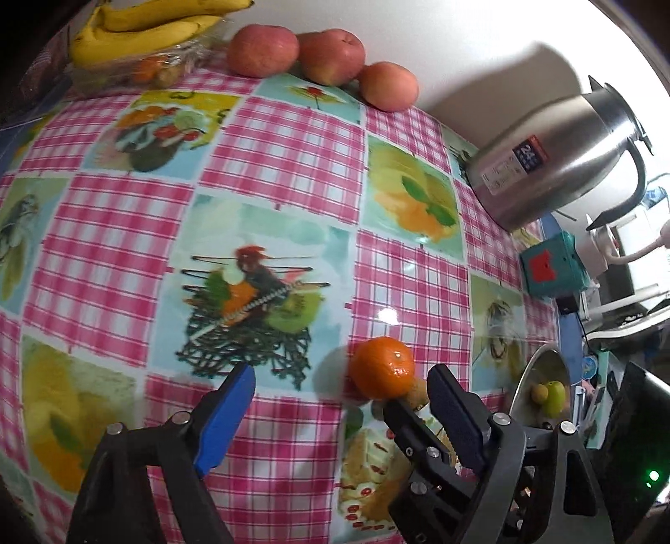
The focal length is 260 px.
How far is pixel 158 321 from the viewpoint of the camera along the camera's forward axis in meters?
0.12

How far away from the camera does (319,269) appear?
16.9 cm

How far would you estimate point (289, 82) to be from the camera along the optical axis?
0.685ft

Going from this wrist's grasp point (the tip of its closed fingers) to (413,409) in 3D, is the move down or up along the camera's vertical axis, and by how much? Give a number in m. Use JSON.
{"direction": "down", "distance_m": 0.040}

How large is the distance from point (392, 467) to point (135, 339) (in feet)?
0.62

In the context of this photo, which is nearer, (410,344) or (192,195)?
(192,195)

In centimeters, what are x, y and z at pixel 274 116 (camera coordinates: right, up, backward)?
(-5.7, 15.9, -18.3)

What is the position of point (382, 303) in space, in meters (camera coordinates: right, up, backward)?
(0.030, -0.006, -0.181)

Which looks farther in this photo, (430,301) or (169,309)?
(430,301)

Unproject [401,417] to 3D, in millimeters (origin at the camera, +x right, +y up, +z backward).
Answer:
(35, -70, -132)

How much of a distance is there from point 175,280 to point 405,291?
0.527ft

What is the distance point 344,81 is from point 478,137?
24.3 centimetres

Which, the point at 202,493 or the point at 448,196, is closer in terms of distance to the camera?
the point at 202,493

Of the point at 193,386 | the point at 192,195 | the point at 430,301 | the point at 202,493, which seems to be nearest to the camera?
the point at 202,493

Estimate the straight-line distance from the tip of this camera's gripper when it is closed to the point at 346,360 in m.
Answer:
0.03

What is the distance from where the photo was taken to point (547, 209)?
24.0 centimetres

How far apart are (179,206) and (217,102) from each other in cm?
12.0

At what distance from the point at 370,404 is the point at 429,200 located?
0.19m

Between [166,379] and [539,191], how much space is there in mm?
389

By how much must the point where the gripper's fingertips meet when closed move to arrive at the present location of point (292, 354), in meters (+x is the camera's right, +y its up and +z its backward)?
(-0.027, -0.001, -0.018)

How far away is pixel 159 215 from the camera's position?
13.2 cm

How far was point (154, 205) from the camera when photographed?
0.13m

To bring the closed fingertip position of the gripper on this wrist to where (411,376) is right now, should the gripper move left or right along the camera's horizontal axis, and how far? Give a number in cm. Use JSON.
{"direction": "right", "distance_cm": 4.3}

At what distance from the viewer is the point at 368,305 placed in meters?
0.18

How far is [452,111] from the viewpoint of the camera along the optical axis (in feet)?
0.94

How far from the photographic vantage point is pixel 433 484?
0.278 ft

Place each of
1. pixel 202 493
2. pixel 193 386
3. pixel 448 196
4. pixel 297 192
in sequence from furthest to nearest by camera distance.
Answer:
pixel 448 196
pixel 297 192
pixel 193 386
pixel 202 493
